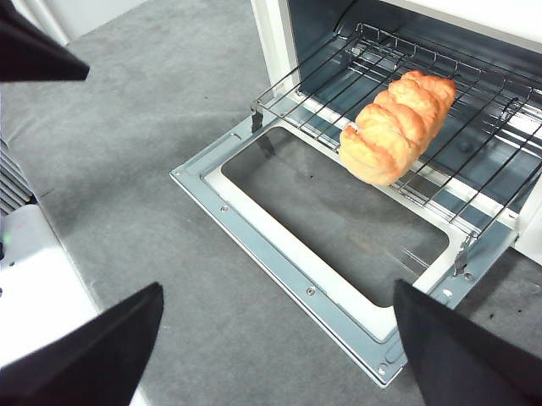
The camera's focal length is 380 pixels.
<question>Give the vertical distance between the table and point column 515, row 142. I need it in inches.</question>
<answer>0.9 inches</answer>
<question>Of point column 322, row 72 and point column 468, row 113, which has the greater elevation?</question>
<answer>point column 322, row 72</answer>
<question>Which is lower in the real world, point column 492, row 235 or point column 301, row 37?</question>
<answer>point column 492, row 235</answer>
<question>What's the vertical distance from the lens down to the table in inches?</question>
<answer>13.1 inches</answer>
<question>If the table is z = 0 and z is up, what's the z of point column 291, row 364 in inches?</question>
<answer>0.0 inches</answer>
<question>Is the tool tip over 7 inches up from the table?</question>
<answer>yes</answer>
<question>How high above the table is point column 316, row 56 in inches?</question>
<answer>2.8 inches</answer>
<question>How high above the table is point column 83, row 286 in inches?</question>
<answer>0.0 inches</answer>
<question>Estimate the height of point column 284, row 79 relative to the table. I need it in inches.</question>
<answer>2.6 inches</answer>
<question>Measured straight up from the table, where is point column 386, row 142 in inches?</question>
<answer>4.6 inches</answer>
